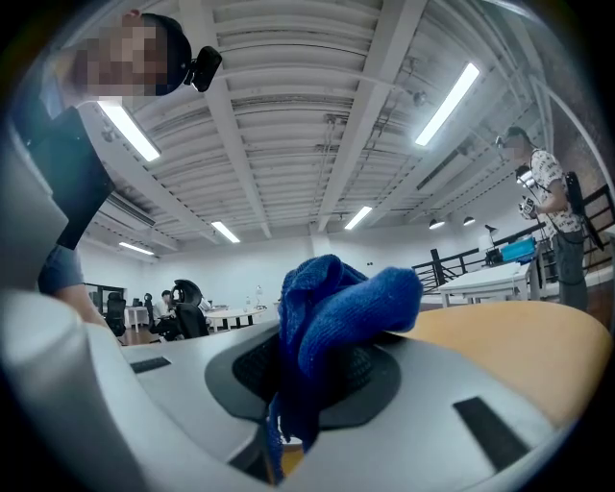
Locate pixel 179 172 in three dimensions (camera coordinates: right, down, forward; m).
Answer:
(-2.100, -1.185, 1.786)

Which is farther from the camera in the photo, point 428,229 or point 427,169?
point 428,229

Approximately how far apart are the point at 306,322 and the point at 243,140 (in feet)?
7.496

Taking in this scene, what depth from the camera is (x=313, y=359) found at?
0.073 meters

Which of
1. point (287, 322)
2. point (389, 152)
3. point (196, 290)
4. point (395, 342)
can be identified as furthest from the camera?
point (389, 152)

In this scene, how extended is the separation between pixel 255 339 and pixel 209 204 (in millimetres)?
3525

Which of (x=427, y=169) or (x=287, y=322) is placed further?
(x=427, y=169)

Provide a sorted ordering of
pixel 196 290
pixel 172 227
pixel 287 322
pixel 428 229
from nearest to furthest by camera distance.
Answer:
pixel 287 322, pixel 196 290, pixel 172 227, pixel 428 229

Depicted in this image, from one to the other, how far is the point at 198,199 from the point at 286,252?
8.549 feet

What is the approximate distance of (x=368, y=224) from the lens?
14.266ft

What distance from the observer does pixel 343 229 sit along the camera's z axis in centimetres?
438.4

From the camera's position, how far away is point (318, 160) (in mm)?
2216

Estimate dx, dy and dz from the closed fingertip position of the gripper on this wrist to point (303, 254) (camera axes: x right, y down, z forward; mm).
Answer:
(-86, 239, 4054)

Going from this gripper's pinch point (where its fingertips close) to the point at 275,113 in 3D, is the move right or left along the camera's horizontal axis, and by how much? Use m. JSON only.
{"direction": "left", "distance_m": 0.363}

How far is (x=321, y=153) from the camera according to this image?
81.59 inches

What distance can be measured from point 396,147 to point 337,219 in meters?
2.641

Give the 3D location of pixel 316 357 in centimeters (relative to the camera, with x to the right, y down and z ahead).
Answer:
(0.6, 6.8, 7.3)

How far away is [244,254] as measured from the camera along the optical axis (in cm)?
404.1

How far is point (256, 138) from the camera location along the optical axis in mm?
1646

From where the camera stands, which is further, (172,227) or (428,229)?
(428,229)

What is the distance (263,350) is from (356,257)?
4.365 metres

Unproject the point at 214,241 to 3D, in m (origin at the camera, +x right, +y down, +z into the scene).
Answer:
(-2.708, -0.072, 3.868)

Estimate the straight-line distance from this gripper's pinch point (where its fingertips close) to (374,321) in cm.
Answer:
5.9

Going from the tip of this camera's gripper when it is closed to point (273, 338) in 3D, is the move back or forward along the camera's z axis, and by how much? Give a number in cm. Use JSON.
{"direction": "back", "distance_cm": 2.8}

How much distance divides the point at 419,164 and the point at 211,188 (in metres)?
4.114

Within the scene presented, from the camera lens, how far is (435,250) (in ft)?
9.921

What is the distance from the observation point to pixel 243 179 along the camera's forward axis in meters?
2.060
